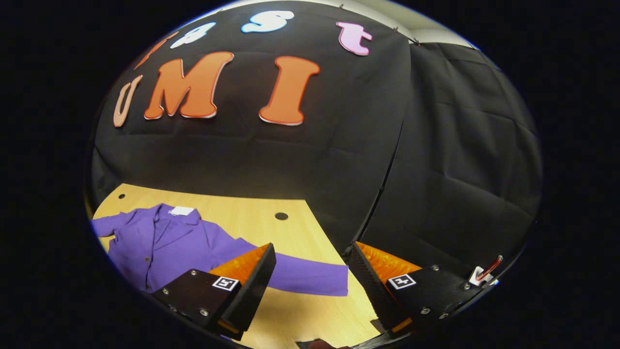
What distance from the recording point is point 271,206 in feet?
2.144

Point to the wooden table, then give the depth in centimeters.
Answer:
(242, 213), 55.1 centimeters

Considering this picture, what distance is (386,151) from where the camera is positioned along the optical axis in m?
0.689

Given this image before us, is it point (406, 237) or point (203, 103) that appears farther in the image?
point (406, 237)

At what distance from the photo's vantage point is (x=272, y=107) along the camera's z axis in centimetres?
46.7

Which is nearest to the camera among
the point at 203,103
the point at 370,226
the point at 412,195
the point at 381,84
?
the point at 203,103

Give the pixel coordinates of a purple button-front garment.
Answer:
[160, 247]

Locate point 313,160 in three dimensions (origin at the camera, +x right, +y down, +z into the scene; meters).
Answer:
(0.009, -0.087, 0.637)

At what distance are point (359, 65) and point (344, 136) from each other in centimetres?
36.9

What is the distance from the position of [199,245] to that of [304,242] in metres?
0.331

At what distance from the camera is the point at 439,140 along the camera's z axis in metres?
0.478

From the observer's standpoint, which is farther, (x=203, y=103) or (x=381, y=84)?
(x=381, y=84)

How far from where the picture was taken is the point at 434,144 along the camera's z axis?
19.79 inches

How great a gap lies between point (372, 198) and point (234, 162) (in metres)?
0.692

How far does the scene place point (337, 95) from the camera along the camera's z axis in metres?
0.499

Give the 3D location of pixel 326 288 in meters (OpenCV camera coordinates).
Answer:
(0.036, 0.303, 0.291)

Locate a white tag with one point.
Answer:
[181,211]

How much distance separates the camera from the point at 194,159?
48.3cm

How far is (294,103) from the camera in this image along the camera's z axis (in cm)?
48.0

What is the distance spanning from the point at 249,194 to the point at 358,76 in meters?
0.739
